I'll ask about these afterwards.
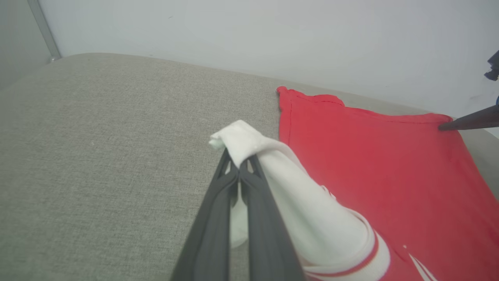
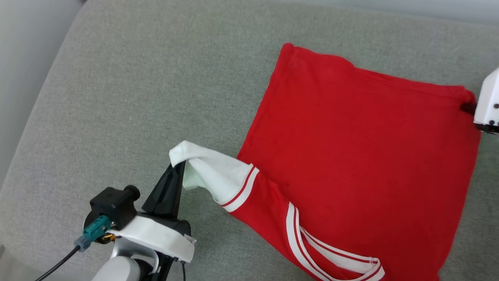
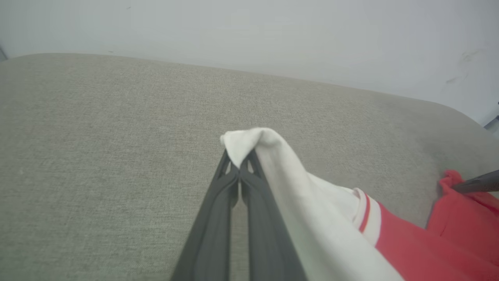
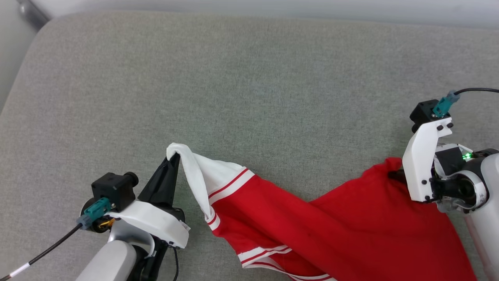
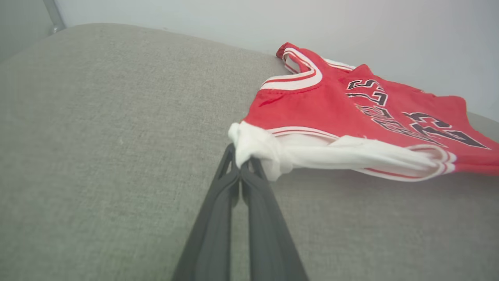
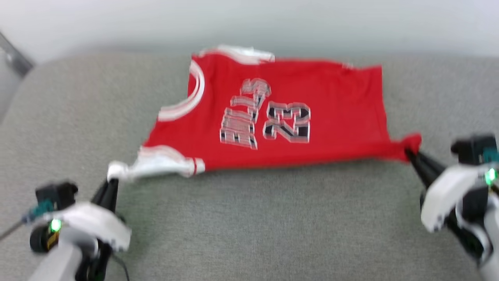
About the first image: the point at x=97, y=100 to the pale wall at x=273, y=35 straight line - 441 millimeters
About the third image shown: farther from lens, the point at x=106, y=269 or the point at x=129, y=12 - the point at x=129, y=12
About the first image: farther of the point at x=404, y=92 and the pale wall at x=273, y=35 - the point at x=404, y=92
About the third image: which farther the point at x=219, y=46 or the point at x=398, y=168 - the point at x=219, y=46
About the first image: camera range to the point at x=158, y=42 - 540 millimeters
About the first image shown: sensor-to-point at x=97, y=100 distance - 261 millimeters
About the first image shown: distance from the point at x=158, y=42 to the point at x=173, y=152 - 462 millimeters
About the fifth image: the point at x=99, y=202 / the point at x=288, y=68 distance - 308 millimeters
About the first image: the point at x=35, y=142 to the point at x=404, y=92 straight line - 894 millimeters
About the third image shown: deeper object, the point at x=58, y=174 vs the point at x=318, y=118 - the point at x=318, y=118
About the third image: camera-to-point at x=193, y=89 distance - 296 millimeters
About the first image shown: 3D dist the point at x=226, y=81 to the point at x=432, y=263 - 374 millimeters
